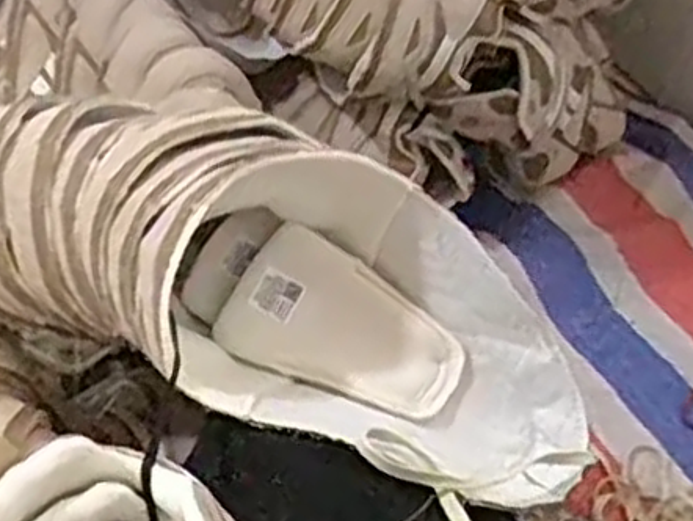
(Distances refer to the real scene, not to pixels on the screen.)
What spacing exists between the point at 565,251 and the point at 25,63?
519 millimetres

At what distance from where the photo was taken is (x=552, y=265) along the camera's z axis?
931 mm

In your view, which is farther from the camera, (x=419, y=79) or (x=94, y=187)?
(x=419, y=79)

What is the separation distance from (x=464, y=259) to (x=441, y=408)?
86 mm

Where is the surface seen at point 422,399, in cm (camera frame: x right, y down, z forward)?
(4.3, 7.8, 55.6)

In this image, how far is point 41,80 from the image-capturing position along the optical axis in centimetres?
87.5

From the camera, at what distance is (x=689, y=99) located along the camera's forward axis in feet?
3.49

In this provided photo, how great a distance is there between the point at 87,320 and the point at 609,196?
0.61m

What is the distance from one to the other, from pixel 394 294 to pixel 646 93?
637 mm

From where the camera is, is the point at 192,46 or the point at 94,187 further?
the point at 192,46

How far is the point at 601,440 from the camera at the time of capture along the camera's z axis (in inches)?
32.96

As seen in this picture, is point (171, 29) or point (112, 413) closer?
point (112, 413)

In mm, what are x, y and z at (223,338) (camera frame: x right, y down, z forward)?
(-68, 43, 549)

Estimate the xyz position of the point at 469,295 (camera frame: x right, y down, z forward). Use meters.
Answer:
(0.068, 0.020, 0.550)

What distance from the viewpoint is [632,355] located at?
0.89 meters

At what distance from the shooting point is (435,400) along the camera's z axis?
55.9 cm

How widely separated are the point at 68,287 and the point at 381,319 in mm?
176

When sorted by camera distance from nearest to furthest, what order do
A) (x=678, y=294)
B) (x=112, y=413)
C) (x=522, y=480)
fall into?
1. (x=522, y=480)
2. (x=112, y=413)
3. (x=678, y=294)

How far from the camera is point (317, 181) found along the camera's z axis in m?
0.54

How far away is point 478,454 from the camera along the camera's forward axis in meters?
0.55

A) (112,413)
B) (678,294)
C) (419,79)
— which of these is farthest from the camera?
(678,294)

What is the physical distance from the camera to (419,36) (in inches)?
30.22

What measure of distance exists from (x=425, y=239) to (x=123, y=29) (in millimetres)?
413
